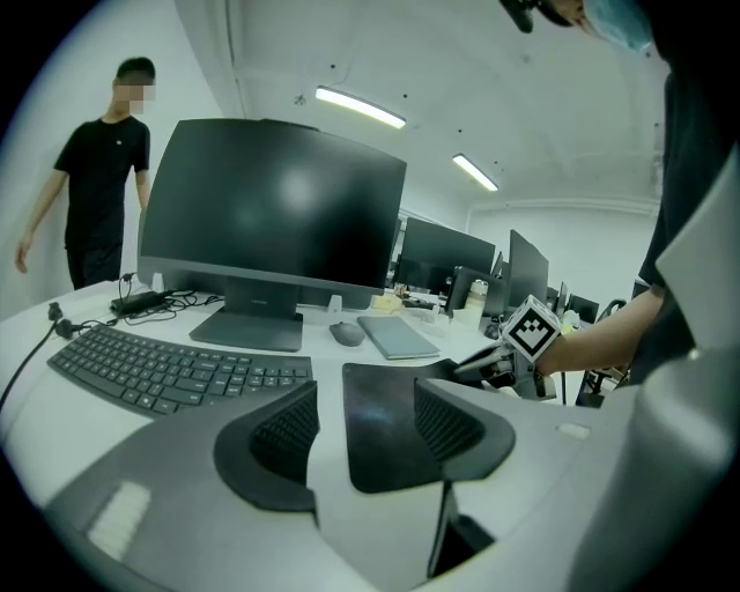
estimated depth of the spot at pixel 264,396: 77 millimetres
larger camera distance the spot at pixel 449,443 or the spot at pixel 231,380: the spot at pixel 231,380
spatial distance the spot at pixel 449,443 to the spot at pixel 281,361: 236 millimetres
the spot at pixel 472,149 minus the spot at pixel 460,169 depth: -631 millimetres
